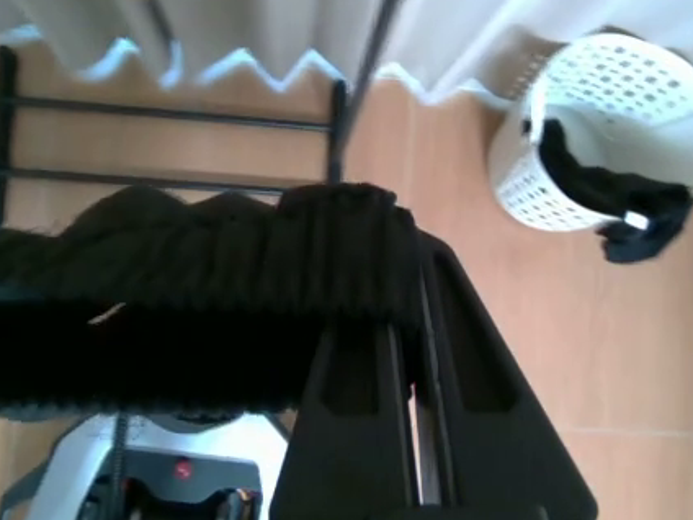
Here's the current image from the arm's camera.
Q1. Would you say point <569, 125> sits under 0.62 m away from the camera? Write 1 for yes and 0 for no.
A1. 0

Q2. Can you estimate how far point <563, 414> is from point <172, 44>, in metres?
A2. 1.27 m.

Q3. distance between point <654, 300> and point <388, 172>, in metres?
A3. 0.78 m.

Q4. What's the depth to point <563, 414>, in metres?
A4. 1.32 m.

